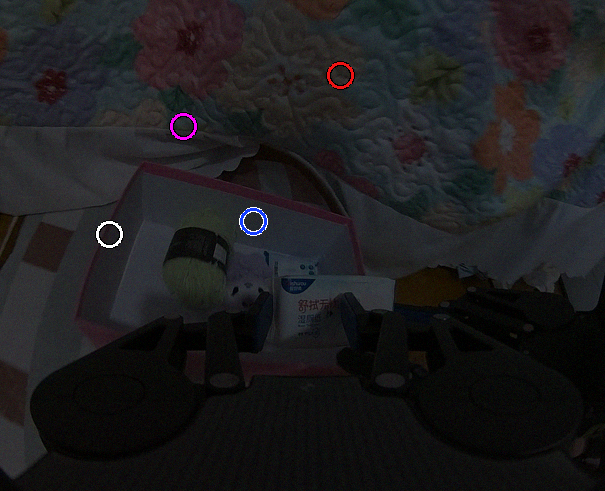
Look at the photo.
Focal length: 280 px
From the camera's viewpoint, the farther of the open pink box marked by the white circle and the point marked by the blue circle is the point marked by the blue circle.
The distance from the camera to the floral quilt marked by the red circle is 247 mm.
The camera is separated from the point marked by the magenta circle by 329 mm.
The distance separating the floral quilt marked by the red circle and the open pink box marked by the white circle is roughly 275 mm.
